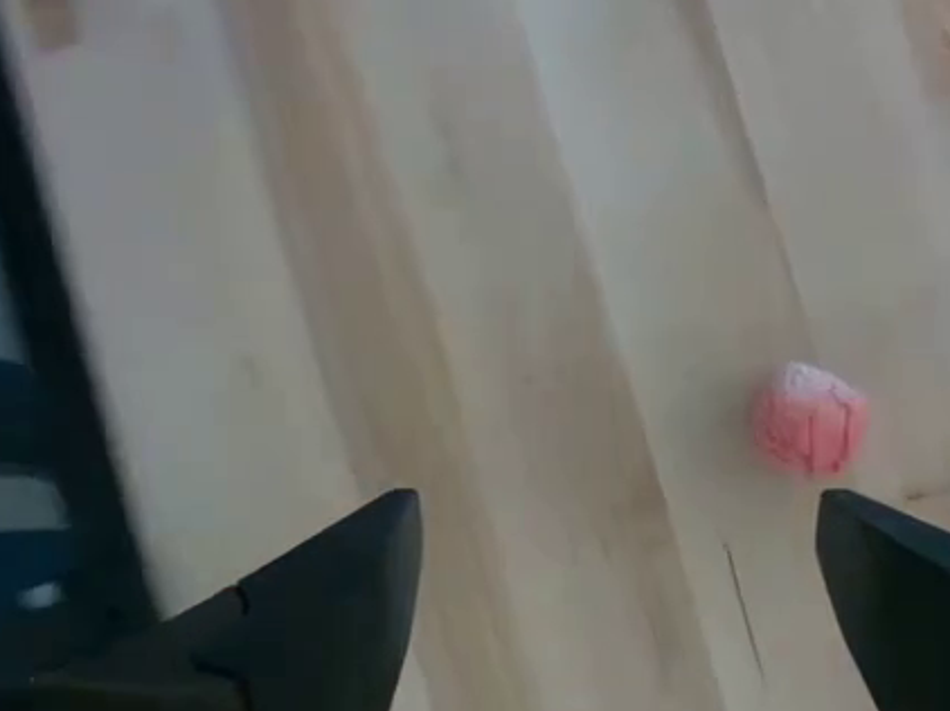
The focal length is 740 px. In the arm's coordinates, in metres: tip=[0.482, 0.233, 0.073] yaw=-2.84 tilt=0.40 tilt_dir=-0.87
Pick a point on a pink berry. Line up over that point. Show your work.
Pink berry: at (811, 417)
Going straight down, the gripper lands at: (661, 475)
Gap right in the picture ≈ 0.033 m
Gap up in the picture ≈ 0.015 m
Picture right, in the arm's axes = (cos(yaw), sin(yaw)) = (cos(-2.84), sin(-2.84)) = (-0.955, -0.297)
Picture up, in the arm's axes = (-sin(yaw), cos(yaw)) = (0.297, -0.955)
Move = gap right × picture right + gap up × picture up = 0.033 × (-0.955, -0.297) + 0.015 × (0.297, -0.955) = (-0.027, -0.024) m
Target = tip + move = (0.482, 0.233) + (-0.027, -0.024) = (0.455, 0.209) m
Length of the move = √((-0.027)² + (-0.024)²) = 0.036 m
Lined up already (within 0.02 m)? 0.036 ≥ 0.02, so no
